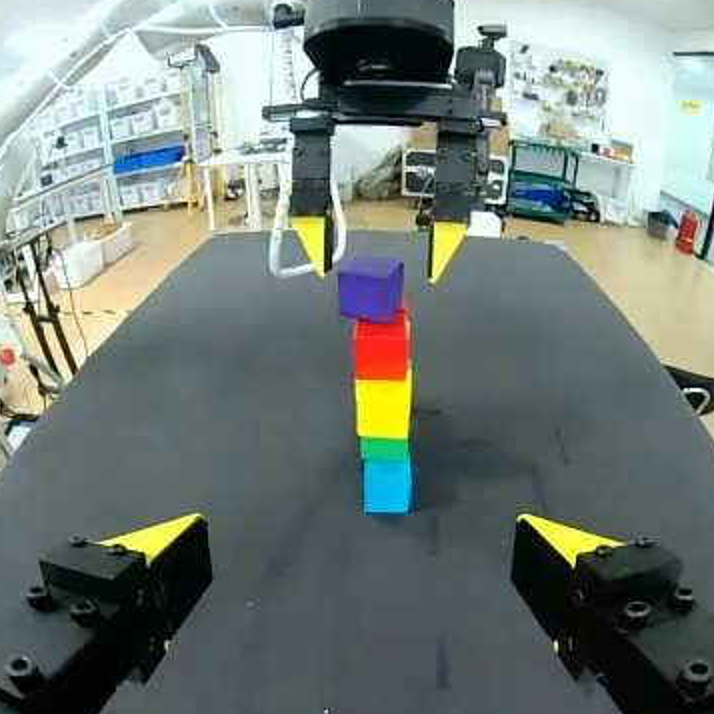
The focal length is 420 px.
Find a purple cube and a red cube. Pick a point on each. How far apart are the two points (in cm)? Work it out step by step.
Purple cube: at (371, 283), depth ≈ 22.5 cm
Red cube: at (379, 343), depth ≈ 23.2 cm
Difference in the image plane ≈ 3.2 cm
Depth difference = 23.2 − 22.5 = 0.7 cm
Total distance = √(difference in the image plane² + depth difference²) = √(3.2² + 0.7²) = 3.3 cm
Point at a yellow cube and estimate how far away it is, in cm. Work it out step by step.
Location: (385, 403)
Opposite edges: (383, 381), (383, 437)
Apparent size = 437 − 381 = 56 px
Real size ≈ 3.4 cm
Depth = focal length × real size / apparent size = 420 × 3.4 / 56 = 25.5 cm
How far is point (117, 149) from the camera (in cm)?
376.2
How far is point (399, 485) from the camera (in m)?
0.263
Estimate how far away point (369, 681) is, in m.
0.181
